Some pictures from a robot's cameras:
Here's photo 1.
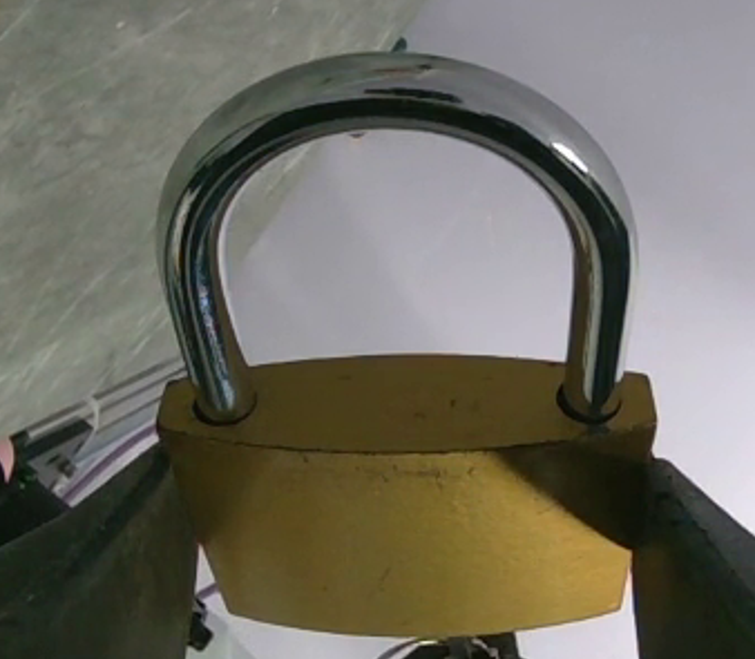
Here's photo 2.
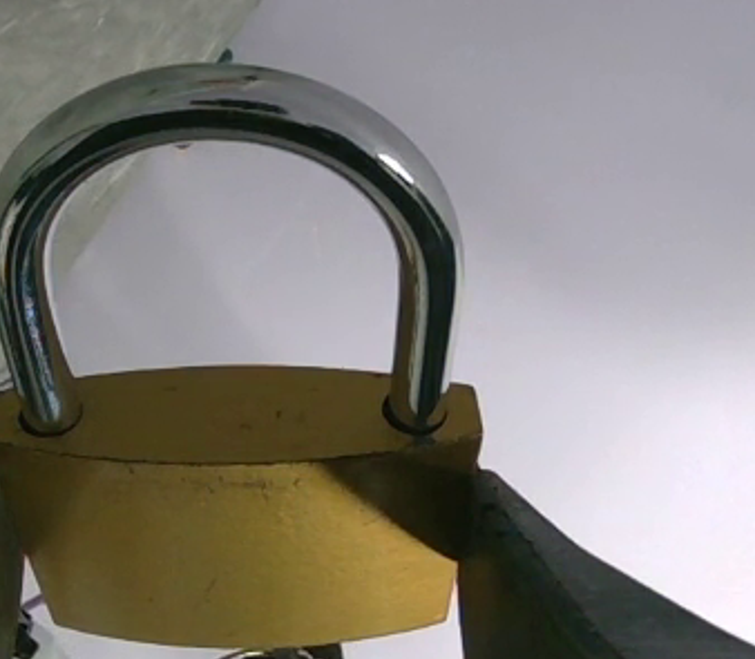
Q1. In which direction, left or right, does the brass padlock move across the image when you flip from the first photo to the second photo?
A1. left

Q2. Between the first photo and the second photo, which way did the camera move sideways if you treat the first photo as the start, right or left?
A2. right

